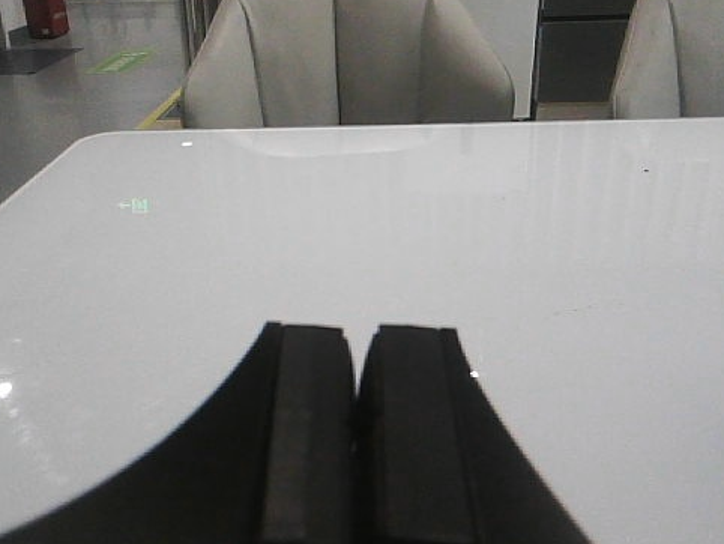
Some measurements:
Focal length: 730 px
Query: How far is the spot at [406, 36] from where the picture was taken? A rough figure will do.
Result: 109 centimeters
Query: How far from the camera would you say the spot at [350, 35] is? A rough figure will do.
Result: 111 centimeters
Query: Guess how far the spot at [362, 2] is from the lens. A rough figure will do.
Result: 110 centimeters
